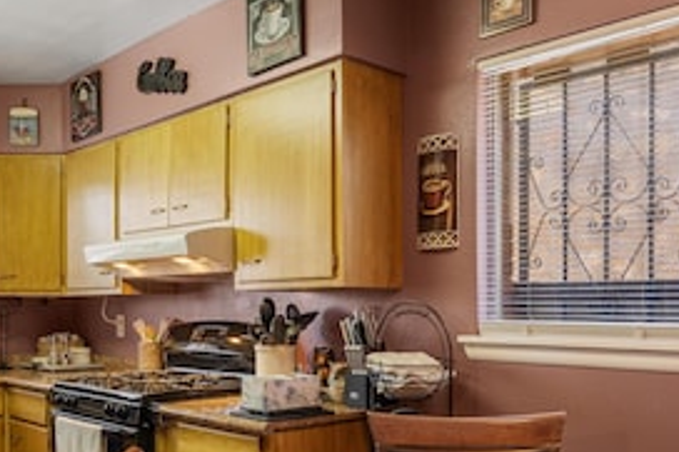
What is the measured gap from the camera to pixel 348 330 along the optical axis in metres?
2.73

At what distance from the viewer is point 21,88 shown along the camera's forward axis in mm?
4419

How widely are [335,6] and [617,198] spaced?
1.21 metres

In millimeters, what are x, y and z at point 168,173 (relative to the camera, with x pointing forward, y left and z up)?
(3515, 812, 233)

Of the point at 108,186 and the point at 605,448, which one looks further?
the point at 108,186

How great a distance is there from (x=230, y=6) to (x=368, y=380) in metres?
1.74

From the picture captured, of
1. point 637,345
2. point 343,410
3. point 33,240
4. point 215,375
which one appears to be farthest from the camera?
point 33,240

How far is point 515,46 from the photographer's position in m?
2.56

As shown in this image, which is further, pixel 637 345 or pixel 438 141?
pixel 438 141

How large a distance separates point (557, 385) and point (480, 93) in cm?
106

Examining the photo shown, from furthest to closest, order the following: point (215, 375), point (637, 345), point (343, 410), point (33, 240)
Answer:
point (33, 240)
point (215, 375)
point (343, 410)
point (637, 345)

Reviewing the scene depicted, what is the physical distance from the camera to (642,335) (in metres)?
2.18

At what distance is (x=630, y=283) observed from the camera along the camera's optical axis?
2256 mm

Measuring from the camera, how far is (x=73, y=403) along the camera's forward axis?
312 cm

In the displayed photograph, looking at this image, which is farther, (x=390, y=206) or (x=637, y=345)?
(x=390, y=206)

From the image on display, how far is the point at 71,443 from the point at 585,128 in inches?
95.9

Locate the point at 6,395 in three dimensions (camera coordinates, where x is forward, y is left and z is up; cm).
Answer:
(380, 177, -91)

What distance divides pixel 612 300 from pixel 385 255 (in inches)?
33.6

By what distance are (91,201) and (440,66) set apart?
2217 millimetres

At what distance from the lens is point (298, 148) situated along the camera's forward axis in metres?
2.84

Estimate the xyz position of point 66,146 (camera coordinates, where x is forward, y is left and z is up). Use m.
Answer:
(4.36, 1.60, 0.45)

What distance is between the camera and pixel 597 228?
2.35 meters

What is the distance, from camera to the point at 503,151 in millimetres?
2612
